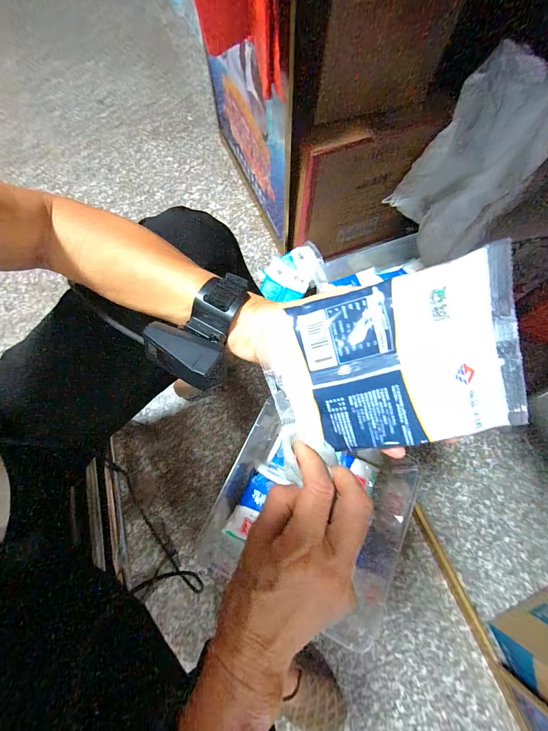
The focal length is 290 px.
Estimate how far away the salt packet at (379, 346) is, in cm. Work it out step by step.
Endpoints: (263, 372), (517, 323)
Actual size ≈ 18.2 cm
Size in pixels = √((517 - 263)² + (372 - 323)²) = 259 px
Distance = focal length · actual size / size in pixels = 290 · 18.2 / 259 = 20.4 cm
